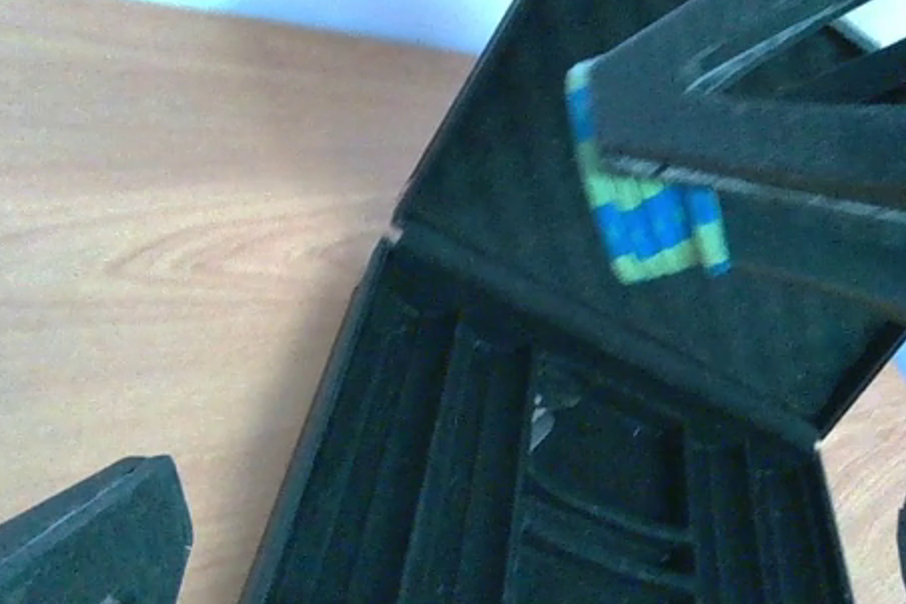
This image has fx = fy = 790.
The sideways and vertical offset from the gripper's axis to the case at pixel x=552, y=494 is 0.5 cm right and 19.3 cm down.
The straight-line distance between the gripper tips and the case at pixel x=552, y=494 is 28.2 cm.
